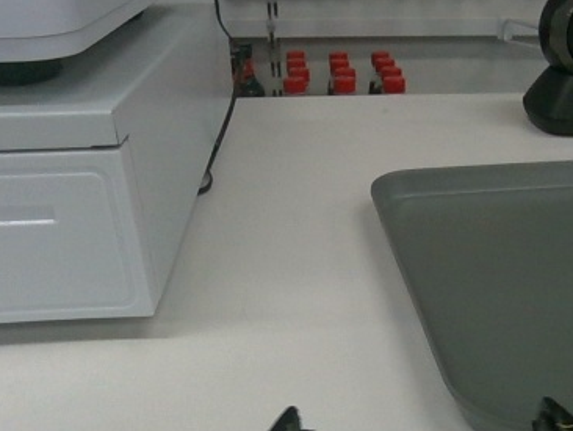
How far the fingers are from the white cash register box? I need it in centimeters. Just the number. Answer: 22
